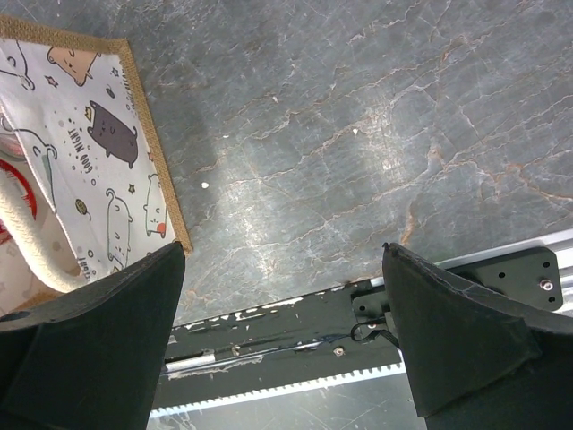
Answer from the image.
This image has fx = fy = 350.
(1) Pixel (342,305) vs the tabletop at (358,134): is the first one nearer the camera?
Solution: no
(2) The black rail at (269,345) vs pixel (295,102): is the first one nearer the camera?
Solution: no
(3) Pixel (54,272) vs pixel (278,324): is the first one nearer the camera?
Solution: yes
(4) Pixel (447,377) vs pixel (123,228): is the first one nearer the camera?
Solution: yes
